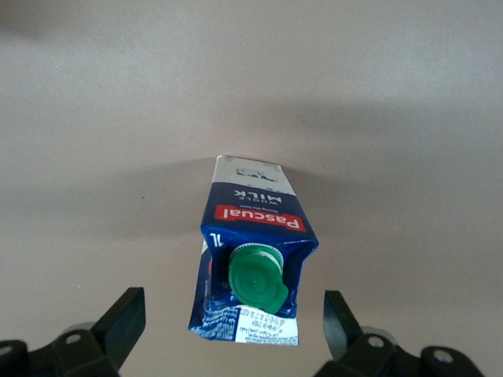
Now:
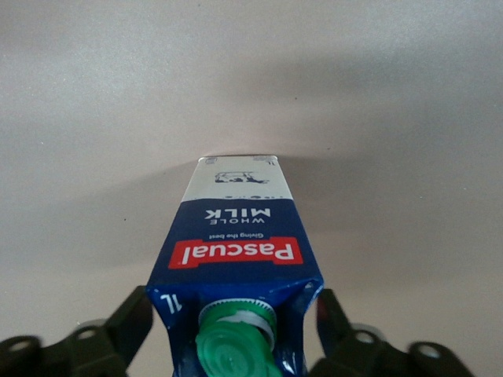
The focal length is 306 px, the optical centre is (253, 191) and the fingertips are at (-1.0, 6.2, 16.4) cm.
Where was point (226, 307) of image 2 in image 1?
[254, 247]
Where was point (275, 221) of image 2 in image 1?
[285, 206]
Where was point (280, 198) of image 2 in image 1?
[287, 193]
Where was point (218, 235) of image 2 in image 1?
[246, 206]
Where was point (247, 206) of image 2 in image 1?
[264, 193]
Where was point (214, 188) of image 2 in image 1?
[236, 178]
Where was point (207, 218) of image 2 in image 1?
[236, 195]
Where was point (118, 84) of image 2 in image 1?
[164, 84]
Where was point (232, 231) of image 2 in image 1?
[255, 205]
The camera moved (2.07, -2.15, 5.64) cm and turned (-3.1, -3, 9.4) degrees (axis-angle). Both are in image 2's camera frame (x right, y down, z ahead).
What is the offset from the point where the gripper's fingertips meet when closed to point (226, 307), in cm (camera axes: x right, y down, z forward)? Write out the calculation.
In image 1: (254, 247)
Lens distortion: small
Corrected for the turn = (254, 247) rotated by (3.1, 3, -9.4) degrees = (278, 228)
Parallax in y = 228 - 307 = -79 px
Pixels from centre = 228 - 191 = 37 px
Depth = (focal length * move down - pixels from centre * move ahead) / parallax = (306 * (-2.15) - 37 * 5.64) / (-79) = (-657.9 - 208.68) / (-79) = -866.58 / (-79) = 11.0 cm
Right of the camera = (x - centre x) * depth / focal length = (226 - 253) * 11.0 / 306 = -1.0 cm
Down from the camera = (y - centre y) * depth / focal length = (307 - 191) * 11.0 / 306 = 4.2 cm
Offset = (right, down, depth) - fingertips = (-1.0, 4.2, 11.0) - (-1.0, 6.2, 16.4) = (0.0, -2.0, -5.4) cm
Between the fingers? no
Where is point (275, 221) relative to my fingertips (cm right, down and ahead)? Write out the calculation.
In image 1: (285, 206)
Lens distortion: small
Corrected for the turn = (285, 206) rotated by (3.1, 3, -9.4) degrees = (302, 183)
Parallax in y = 183 - 221 = -38 px
Pixels from centre = 183 - 191 = -8 px
Depth = (focal length * move down - pixels from centre * move ahead) / parallax = (306 * (-2.15) - (-8) * 5.64) / (-38) = (-657.9 - (-45.12)) / (-38) = -612.78 / (-38) = 16.1 cm
Right of the camera = (x - centre x) * depth / focal length = (275 - 253) * 16.1 / 306 = 1.2 cm
Down from the camera = (y - centre y) * depth / focal length = (221 - 191) * 16.1 / 306 = 1.6 cm
Offset = (right, down, depth) - fingertips = (1.2, 1.6, 16.1) - (-1.0, 6.2, 16.4) = (2.2, -4.6, -0.3) cm
Between the fingers? no
